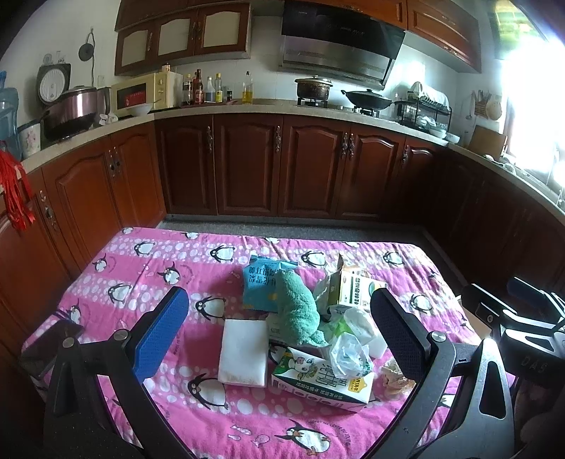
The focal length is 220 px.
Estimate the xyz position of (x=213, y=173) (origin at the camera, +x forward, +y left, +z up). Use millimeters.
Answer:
(1287, 417, 360)

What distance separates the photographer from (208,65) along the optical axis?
1.307 meters

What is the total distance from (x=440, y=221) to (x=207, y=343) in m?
1.694

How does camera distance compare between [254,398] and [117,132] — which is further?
[117,132]

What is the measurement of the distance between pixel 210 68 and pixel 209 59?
0.105m

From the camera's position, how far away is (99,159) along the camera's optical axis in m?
0.654

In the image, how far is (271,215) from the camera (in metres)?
1.462

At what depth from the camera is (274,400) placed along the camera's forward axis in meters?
0.212

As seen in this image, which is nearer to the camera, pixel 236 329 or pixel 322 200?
pixel 236 329

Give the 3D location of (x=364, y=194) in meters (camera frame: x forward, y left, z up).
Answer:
(1.403, -0.576, 0.256)

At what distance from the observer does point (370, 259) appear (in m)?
0.457

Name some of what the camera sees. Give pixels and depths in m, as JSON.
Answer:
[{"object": "milk carton", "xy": [321, 383], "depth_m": 0.202}]

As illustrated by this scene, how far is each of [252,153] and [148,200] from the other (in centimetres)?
70.5

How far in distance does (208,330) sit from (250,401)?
5.07 inches

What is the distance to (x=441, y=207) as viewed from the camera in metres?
1.304

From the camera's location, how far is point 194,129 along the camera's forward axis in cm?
111.8

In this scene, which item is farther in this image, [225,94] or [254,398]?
[225,94]

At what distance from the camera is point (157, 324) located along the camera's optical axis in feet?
0.255
